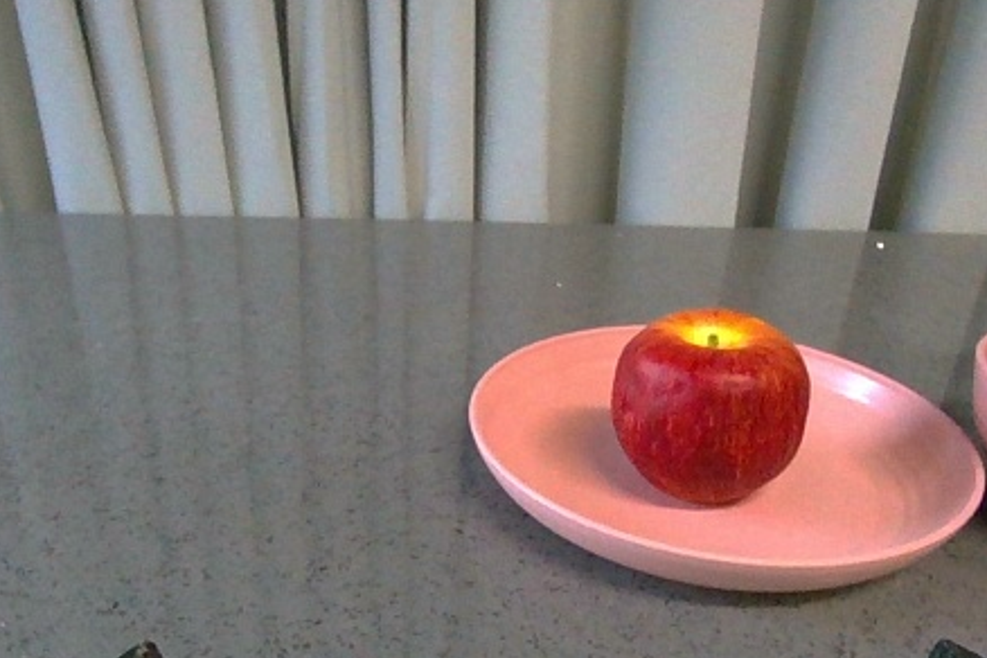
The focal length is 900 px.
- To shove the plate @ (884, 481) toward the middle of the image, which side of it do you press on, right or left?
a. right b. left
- a
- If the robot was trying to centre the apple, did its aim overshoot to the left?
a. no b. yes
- b
